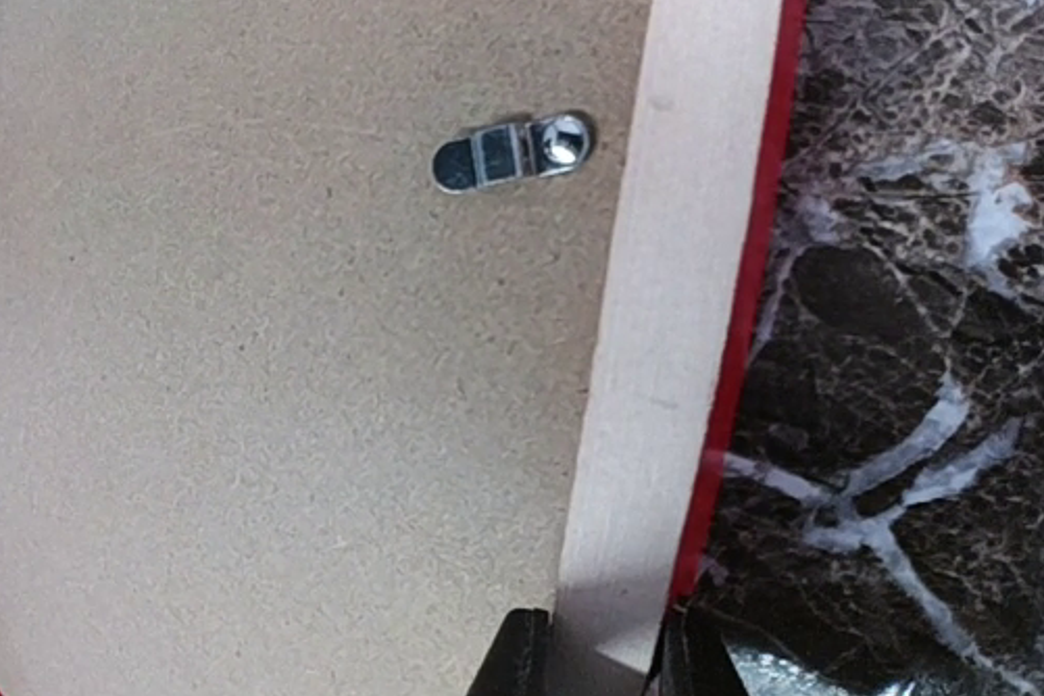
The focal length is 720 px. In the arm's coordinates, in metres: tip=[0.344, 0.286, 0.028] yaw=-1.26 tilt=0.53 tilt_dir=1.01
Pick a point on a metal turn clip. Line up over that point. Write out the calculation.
Metal turn clip: pixel (509, 151)
Going straight down, the gripper lands at: (607, 638)
Offset right in the image ≈ -0.018 m
Offset up in the image ≈ 0.070 m
Image right, in the arm's axes = (cos(yaw), sin(yaw)) = (cos(-1.26), sin(-1.26)) = (0.306, -0.952)
Image up, in the arm's axes = (-sin(yaw), cos(yaw)) = (0.952, 0.306)
Move = offset right × image right + offset up × image up = -0.018 × (0.306, -0.952) + 0.070 × (0.952, 0.306) = (0.061, 0.039) m
New position = tip + move = (0.344, 0.286) + (0.061, 0.039) = (0.405, 0.325) m
Length of the move = √(0.061² + 0.039²) = 0.072 m
Lined up before moving (within 0.02 m)? 0.072 ≥ 0.02, so no
